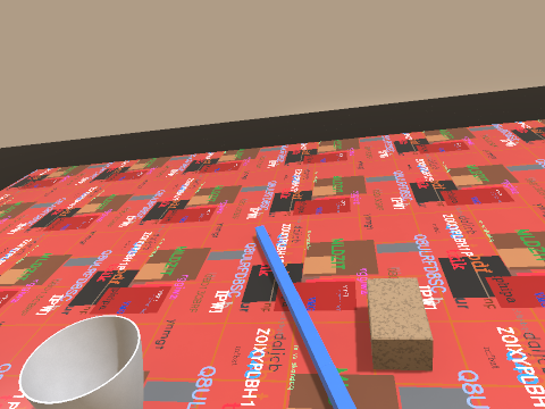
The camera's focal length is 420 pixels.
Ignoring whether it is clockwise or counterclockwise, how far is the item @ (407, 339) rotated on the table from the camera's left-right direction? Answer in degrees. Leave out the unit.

82

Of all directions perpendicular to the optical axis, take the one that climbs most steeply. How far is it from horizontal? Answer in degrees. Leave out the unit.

65

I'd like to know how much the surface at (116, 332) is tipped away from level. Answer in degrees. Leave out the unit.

79

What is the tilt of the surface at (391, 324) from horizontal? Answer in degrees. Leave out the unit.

0

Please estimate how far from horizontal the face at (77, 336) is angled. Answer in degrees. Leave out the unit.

80

